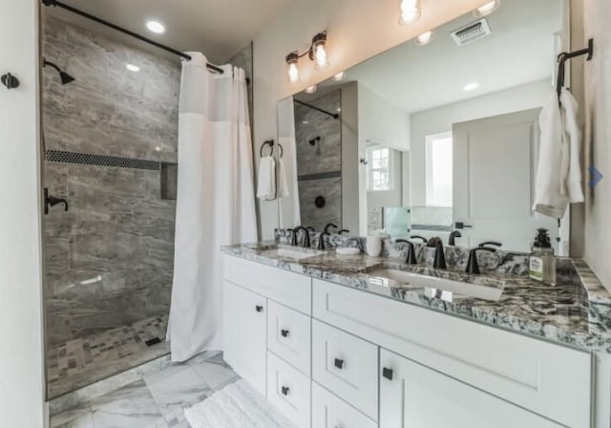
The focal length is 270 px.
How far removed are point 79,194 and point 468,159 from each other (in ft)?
9.79

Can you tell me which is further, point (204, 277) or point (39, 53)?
point (204, 277)

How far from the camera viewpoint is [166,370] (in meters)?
2.01

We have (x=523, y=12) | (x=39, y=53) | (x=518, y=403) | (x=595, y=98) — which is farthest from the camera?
(x=39, y=53)

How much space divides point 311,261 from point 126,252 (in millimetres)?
2170

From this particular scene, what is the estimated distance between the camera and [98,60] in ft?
8.02

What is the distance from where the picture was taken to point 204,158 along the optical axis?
2.27 meters

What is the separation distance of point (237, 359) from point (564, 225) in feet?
6.22

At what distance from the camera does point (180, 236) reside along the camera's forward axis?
7.11ft

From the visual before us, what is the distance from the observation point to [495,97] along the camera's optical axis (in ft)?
3.92

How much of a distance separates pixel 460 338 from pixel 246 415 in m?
1.36

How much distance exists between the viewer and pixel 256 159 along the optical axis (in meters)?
2.50

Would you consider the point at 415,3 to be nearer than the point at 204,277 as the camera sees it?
Yes

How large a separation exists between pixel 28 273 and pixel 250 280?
3.44 ft

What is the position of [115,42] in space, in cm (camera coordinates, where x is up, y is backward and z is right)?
(160, -252, -178)

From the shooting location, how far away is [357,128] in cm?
173

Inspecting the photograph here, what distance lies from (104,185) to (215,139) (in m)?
1.18

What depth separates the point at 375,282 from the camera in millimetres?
1019

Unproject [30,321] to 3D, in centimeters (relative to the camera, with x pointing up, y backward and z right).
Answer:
(-51, -127, -130)

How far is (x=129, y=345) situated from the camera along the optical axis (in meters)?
2.26

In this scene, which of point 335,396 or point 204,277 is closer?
point 335,396

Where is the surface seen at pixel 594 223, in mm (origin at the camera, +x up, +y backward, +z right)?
(-30, -878, 942)

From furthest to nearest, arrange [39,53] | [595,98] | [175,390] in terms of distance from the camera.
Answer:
[175,390]
[39,53]
[595,98]
